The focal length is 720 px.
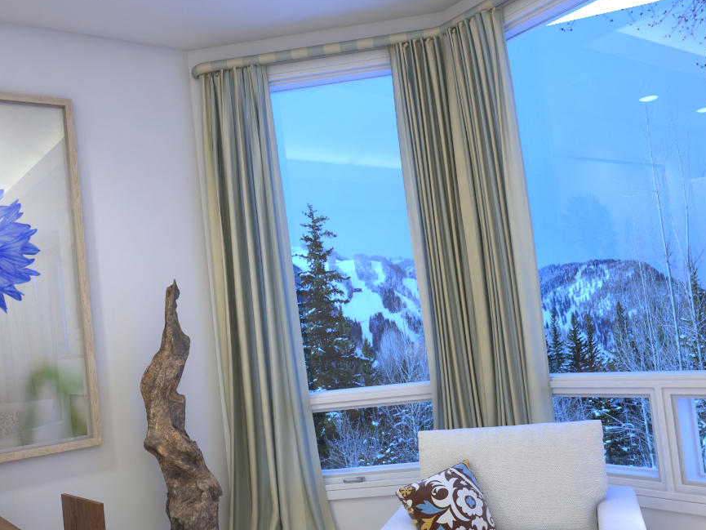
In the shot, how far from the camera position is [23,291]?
2867 mm

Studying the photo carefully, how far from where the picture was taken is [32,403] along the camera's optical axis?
111 inches

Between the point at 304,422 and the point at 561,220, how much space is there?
1420 millimetres

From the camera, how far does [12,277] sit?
2.85 m

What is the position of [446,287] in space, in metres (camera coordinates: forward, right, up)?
(3.23, 0.41, -0.10)

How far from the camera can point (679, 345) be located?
260 cm

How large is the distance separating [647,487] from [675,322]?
612 mm

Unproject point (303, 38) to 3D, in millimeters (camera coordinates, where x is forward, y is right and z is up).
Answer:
(3433, -234, 1059)

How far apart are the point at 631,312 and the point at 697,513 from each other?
2.42ft

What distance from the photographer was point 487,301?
10.3 ft

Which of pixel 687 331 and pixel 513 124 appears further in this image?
pixel 513 124

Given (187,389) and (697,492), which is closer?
(697,492)

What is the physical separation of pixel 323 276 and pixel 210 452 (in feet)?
3.16

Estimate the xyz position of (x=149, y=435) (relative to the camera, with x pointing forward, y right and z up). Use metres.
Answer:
(2.90, -0.83, -0.69)

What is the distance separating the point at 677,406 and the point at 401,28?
6.61ft

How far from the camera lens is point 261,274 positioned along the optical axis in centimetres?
334

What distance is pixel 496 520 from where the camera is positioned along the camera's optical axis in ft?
7.79

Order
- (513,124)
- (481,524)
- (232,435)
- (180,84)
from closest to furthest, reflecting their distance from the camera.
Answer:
(481,524), (513,124), (232,435), (180,84)

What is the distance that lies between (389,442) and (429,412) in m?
0.23

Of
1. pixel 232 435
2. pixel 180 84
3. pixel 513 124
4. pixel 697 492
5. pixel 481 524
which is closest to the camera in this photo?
pixel 481 524

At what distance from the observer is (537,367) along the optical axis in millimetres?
2943

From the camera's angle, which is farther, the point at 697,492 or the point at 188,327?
the point at 188,327

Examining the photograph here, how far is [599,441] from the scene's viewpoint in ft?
7.84
